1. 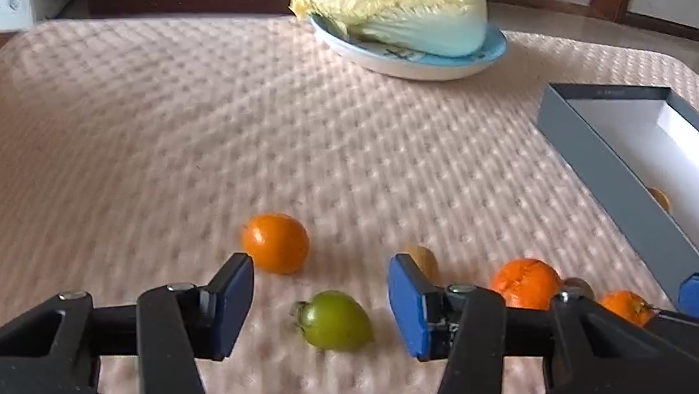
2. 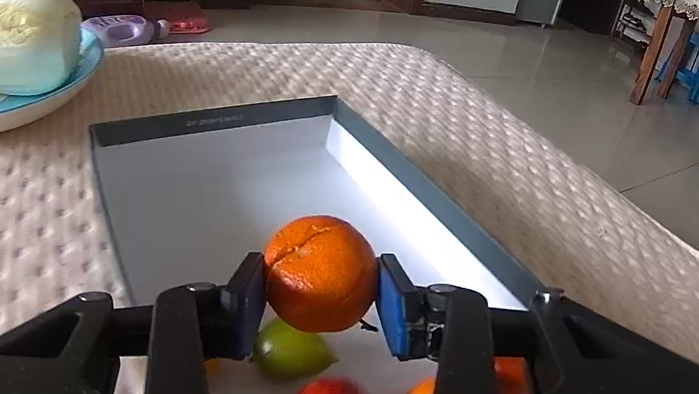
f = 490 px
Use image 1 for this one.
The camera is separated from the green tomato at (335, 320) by 20.5 centimetres.
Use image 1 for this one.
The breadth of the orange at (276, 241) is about 3.5 centimetres.
